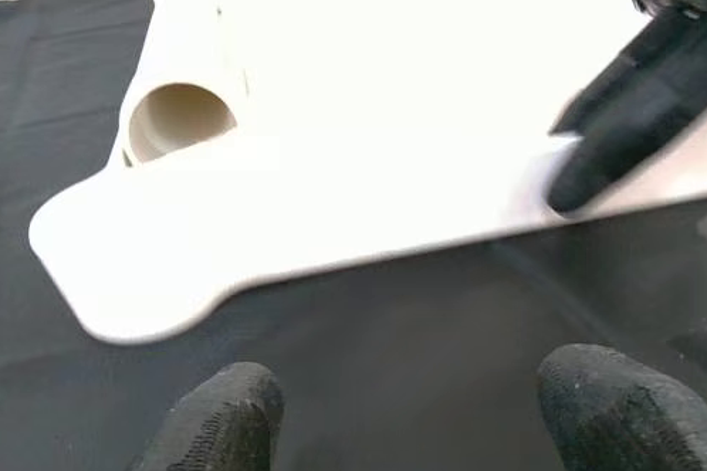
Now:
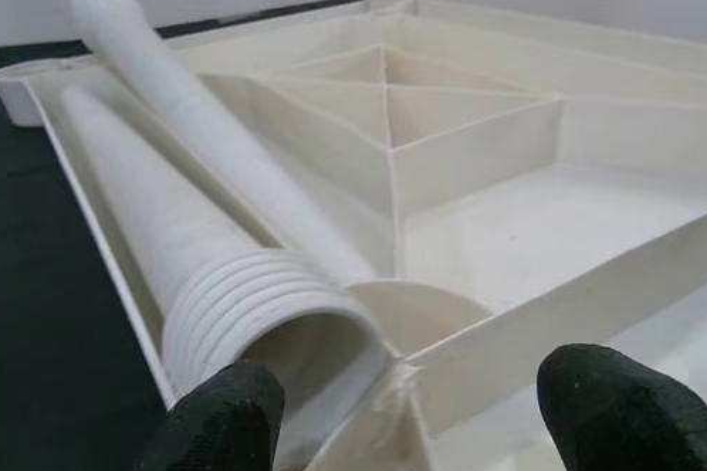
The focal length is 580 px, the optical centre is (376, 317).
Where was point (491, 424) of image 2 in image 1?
hidden
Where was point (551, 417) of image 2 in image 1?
on the gripper
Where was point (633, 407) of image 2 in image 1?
on the gripper
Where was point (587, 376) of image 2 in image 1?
on the gripper
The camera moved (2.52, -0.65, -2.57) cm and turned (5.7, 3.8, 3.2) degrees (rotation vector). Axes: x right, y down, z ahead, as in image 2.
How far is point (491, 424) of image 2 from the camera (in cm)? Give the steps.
Same point in image 1: hidden, so can't triangulate
Depth by eye ≈ 17.3 cm
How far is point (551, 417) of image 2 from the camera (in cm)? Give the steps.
Same point in image 1: it moves with the camera, so can't triangulate
Depth by eye ≈ 9.6 cm
